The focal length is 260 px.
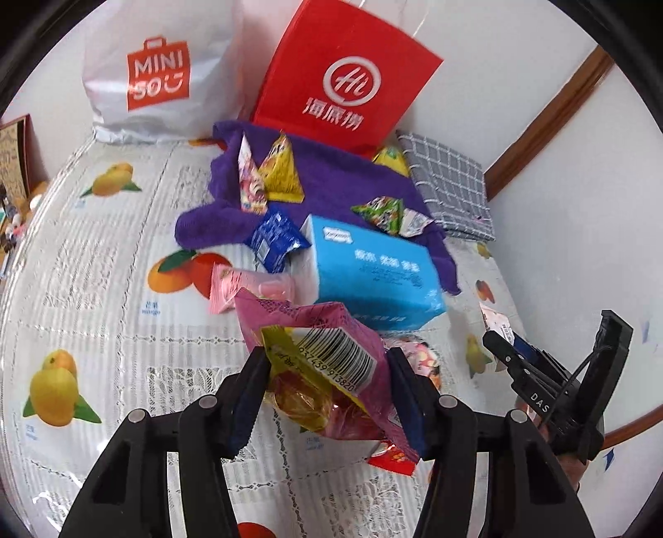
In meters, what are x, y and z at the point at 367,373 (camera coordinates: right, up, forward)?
(0.016, -0.034, 0.096)

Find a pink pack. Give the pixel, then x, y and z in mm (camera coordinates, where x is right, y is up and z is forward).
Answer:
(327, 364), at (0, -29, 92)

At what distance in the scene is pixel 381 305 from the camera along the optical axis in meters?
0.22

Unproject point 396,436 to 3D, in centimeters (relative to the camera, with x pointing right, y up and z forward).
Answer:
(3.3, -7.1, 10.4)

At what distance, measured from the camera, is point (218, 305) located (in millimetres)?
197

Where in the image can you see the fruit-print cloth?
(104, 290)

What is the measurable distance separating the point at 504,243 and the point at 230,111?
0.78 meters

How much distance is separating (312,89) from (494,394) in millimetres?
532

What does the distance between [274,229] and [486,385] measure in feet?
1.17

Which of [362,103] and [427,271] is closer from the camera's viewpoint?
[427,271]

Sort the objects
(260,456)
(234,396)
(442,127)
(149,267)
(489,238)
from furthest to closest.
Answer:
(489,238)
(442,127)
(149,267)
(260,456)
(234,396)

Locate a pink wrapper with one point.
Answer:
[251,285]

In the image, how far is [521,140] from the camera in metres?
0.50

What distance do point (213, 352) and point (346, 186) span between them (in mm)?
317

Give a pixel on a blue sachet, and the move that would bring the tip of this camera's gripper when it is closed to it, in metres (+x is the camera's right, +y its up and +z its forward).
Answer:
(276, 240), offset (-0.044, 0.076, 0.086)

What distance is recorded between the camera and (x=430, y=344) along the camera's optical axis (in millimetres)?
295

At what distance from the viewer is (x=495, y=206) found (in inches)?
25.70

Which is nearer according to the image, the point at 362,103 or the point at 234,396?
the point at 234,396

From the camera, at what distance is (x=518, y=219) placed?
58.8 cm

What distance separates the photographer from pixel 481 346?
0.34 m

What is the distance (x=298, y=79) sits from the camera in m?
0.27

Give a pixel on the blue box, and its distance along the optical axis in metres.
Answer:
(373,269), 0.222 metres
